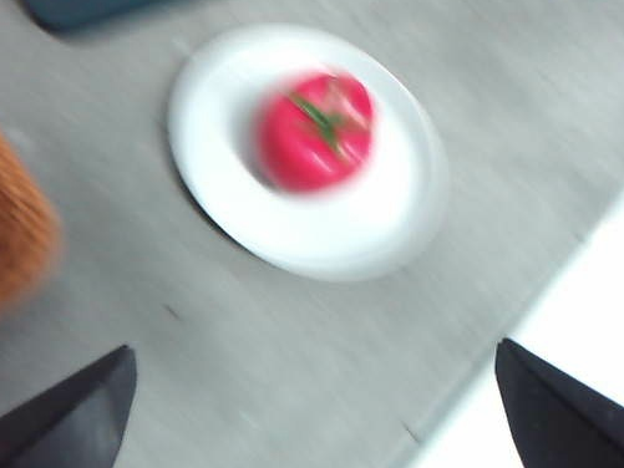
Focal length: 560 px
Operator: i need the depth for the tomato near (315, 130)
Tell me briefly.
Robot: The tomato near (315, 130) sits 35 centimetres from the camera.
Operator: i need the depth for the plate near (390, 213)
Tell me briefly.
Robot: The plate near (390, 213) sits 39 centimetres from the camera.
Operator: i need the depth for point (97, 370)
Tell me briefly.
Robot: Point (97, 370) sits 11 centimetres from the camera.
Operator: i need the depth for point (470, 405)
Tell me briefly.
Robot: Point (470, 405) sits 36 centimetres from the camera.
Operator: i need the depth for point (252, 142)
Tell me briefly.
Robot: Point (252, 142) sits 38 centimetres from the camera.
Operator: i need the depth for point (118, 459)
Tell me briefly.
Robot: Point (118, 459) sits 29 centimetres from the camera.
